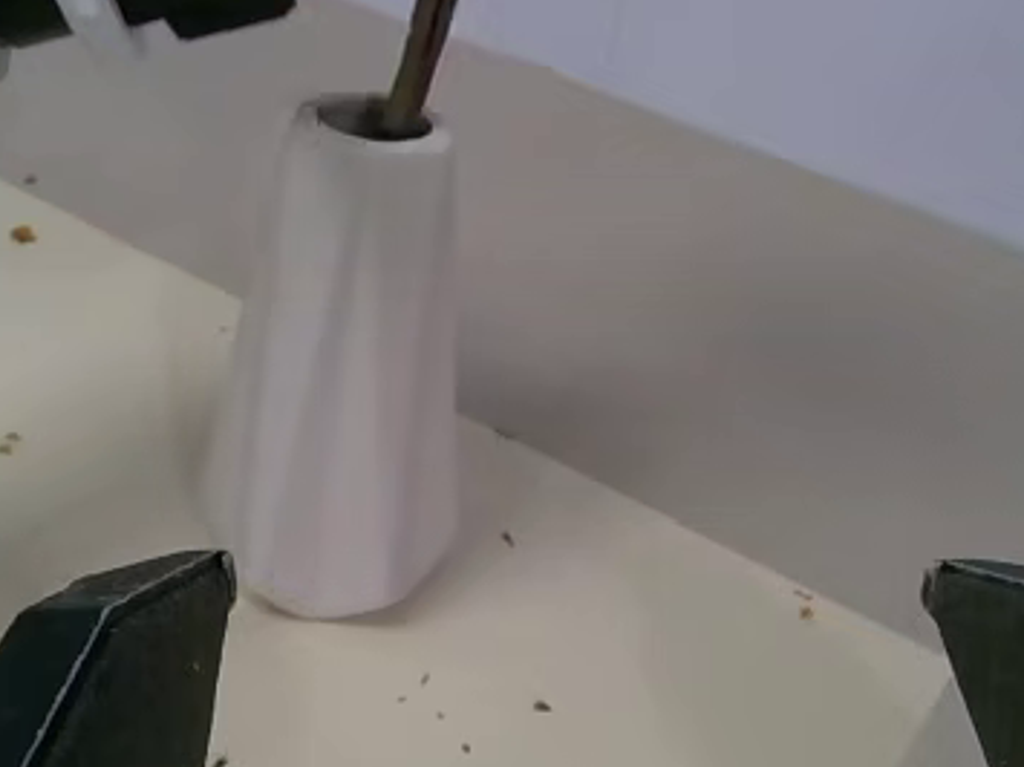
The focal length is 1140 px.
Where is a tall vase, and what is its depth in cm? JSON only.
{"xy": [327, 468], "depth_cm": 31.9}
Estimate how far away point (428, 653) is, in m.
0.354
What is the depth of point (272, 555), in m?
0.337
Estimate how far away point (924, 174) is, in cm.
68.5
